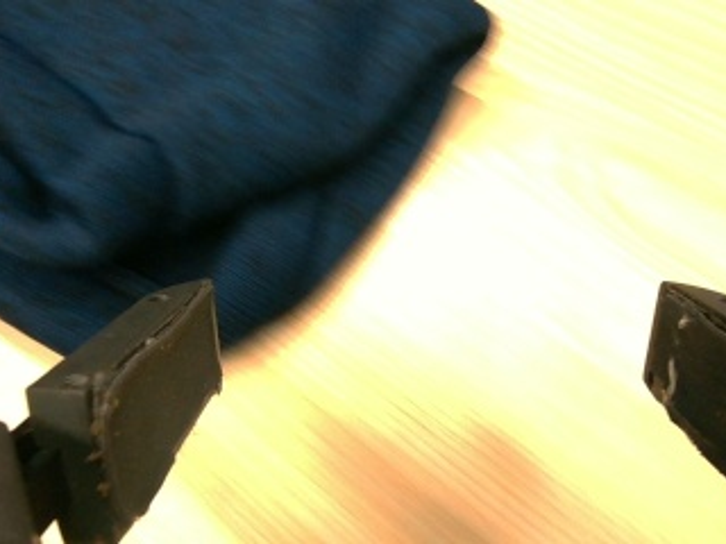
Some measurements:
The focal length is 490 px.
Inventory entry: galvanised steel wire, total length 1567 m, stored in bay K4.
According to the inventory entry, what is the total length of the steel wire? 1567 m
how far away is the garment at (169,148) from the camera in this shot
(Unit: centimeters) Close to 16.0 cm.
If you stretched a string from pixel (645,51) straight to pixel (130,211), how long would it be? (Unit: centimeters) About 20.8 cm, straight-line.
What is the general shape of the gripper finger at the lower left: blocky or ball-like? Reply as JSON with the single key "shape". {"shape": "blocky"}
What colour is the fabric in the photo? Dark blue
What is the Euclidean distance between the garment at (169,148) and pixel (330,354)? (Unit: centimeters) ~8.3 cm
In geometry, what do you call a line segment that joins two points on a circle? A line segment joining two points on a circle is called a chord.
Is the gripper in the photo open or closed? The gripper is open.
